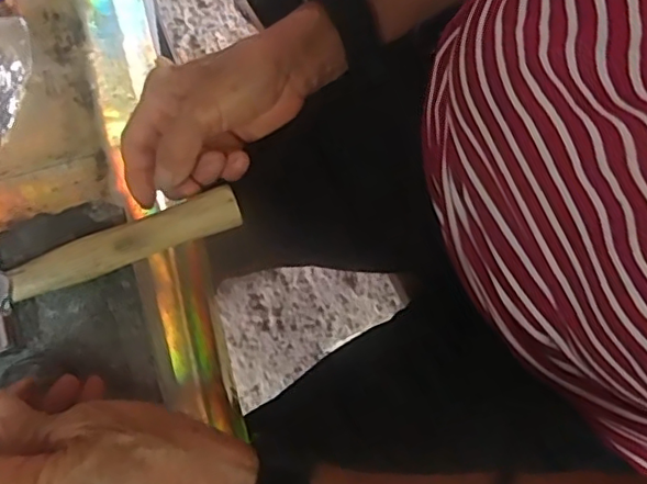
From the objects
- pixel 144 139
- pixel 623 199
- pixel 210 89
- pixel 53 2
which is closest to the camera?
pixel 623 199

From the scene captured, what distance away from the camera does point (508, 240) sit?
1.095ft

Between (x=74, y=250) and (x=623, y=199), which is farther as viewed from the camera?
(x=74, y=250)

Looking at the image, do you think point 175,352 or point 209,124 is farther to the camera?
point 175,352

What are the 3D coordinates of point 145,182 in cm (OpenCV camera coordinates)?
(-10.7, -3.6, 37.1)

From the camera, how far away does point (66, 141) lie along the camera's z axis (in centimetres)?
42.7

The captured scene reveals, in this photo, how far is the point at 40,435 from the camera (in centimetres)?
25.3

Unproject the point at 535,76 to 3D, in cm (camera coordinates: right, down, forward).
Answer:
(9.1, -7.2, 28.0)

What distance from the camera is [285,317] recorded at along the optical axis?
941mm

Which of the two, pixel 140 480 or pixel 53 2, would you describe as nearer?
pixel 140 480

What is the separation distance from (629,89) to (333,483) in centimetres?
18.6

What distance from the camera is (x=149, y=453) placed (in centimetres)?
23.7

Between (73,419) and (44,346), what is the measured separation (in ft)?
0.334

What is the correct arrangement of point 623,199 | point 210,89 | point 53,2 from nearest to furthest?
point 623,199 < point 210,89 < point 53,2

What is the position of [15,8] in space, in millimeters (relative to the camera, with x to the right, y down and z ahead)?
(-230, -175, 449)

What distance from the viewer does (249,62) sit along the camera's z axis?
1.064 ft

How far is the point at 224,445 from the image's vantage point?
0.814ft

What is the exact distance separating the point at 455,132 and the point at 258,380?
0.658 m

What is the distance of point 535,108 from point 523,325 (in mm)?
125

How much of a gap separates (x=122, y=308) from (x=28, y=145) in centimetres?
16.4

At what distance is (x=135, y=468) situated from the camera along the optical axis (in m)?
0.235

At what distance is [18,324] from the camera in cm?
33.7

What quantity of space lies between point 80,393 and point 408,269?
27.9 centimetres
